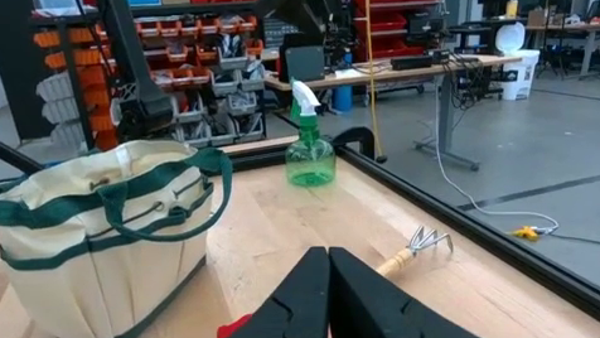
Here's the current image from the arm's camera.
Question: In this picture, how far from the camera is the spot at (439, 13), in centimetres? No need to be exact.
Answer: approximately 518 centimetres

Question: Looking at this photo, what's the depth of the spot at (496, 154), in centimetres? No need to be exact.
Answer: approximately 334 centimetres

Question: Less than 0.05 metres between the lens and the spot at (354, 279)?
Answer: no

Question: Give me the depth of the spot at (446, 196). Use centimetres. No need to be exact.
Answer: approximately 264 centimetres

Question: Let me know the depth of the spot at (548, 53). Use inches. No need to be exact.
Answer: approximately 238 inches

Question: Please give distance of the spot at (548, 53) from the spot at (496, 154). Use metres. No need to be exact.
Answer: approximately 3.70 metres

